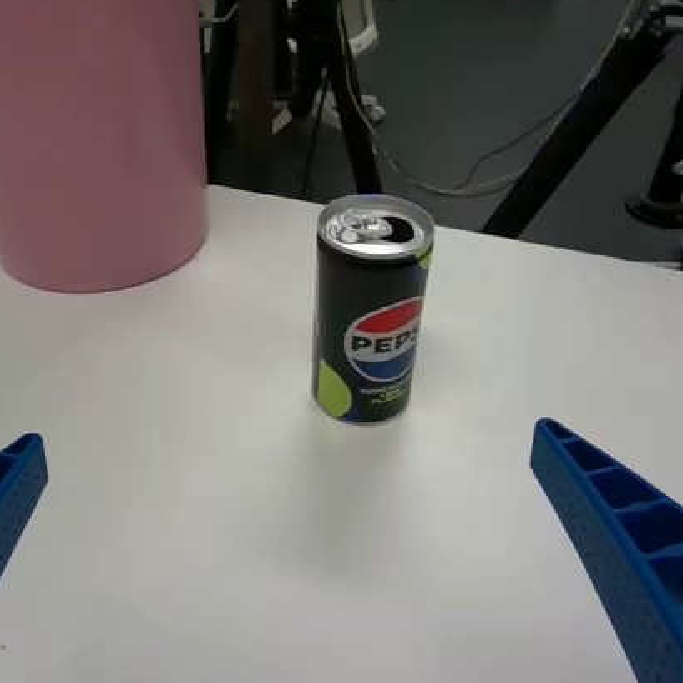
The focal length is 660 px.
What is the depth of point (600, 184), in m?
2.379
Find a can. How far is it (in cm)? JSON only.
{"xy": [374, 311], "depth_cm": 28.7}
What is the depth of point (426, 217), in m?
0.299
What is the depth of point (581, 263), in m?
0.450
